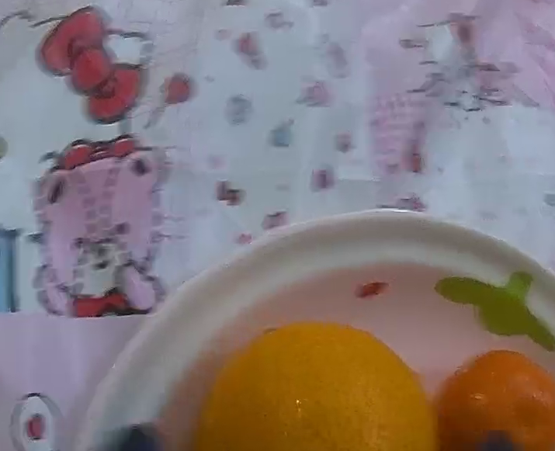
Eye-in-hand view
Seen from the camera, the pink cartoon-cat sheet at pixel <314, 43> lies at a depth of 18.0 centimetres.
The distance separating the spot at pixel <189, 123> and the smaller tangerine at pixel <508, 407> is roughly 13.4 centimetres.
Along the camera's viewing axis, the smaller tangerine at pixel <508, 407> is 11.6 centimetres out.
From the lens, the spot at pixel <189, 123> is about 15.9 centimetres away.
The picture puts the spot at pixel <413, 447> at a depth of 9.5 centimetres.
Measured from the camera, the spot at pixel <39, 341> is 12.1 centimetres away.
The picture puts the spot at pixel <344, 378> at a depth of 10.0 centimetres.
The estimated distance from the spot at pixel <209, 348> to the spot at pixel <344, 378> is 4.3 centimetres.
